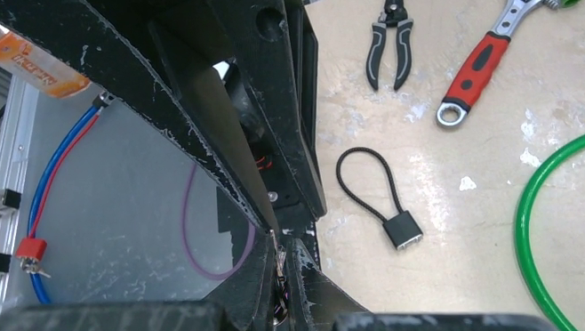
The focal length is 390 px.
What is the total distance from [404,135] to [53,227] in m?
0.548

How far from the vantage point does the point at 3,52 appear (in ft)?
1.891

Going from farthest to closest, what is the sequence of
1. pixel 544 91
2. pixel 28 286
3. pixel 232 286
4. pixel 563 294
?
pixel 28 286
pixel 544 91
pixel 563 294
pixel 232 286

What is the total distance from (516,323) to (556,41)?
54.2 cm

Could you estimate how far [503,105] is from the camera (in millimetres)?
452

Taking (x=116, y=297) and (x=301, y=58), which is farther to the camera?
(x=116, y=297)

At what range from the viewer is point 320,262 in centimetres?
45.2

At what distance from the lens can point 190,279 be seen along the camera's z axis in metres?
0.490

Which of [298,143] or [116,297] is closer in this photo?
[298,143]

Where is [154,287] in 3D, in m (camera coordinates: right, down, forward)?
(-0.184, 0.162, 0.503)

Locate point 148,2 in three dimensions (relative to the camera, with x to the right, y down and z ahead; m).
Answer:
(-0.038, -0.043, 0.103)

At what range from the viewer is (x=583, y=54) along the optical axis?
444mm

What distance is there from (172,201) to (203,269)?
0.374 feet

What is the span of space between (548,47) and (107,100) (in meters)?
0.642

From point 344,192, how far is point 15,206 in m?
0.558

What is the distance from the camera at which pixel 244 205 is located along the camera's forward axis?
5.77 inches

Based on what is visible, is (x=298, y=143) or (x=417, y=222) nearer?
(x=298, y=143)

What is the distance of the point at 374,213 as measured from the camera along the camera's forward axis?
44.8 cm

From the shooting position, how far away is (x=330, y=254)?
0.452m

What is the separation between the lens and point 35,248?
0.569 meters

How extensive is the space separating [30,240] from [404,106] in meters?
0.577

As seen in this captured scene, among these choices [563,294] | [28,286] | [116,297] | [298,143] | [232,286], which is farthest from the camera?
[28,286]

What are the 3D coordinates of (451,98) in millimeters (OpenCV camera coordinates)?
(187, -79, 460)
